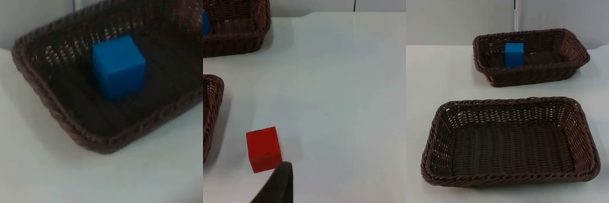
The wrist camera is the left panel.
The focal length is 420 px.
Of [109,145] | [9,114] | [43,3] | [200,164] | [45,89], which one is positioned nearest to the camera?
[109,145]

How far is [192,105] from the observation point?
18.64 inches

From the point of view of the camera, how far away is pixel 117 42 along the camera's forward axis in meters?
0.51

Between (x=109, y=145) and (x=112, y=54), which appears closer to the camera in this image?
(x=109, y=145)

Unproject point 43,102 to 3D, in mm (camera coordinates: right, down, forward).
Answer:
(-64, 2, 460)

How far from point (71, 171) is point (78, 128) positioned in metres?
0.07

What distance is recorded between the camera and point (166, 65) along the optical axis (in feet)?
1.86

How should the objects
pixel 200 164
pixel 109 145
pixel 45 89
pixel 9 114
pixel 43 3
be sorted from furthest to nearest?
pixel 43 3 > pixel 9 114 > pixel 200 164 > pixel 45 89 > pixel 109 145

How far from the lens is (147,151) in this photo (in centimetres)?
50.0

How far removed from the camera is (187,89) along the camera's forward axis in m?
0.54

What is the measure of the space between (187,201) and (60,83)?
0.22 metres

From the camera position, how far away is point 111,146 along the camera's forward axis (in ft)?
1.40

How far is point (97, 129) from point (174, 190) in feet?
0.37

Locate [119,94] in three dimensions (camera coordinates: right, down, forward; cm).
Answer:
(2.2, -0.9, 51.9)

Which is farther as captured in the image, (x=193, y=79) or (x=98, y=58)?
(x=193, y=79)

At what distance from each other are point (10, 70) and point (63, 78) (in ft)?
0.26

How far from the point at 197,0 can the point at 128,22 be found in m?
0.10

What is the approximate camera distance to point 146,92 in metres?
0.54

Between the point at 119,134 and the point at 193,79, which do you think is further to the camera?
the point at 193,79

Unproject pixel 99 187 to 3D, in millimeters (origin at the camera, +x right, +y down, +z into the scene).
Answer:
(-2, 98, 469)

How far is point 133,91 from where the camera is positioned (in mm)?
526

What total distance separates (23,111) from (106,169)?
0.13 metres

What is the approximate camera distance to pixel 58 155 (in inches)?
19.40
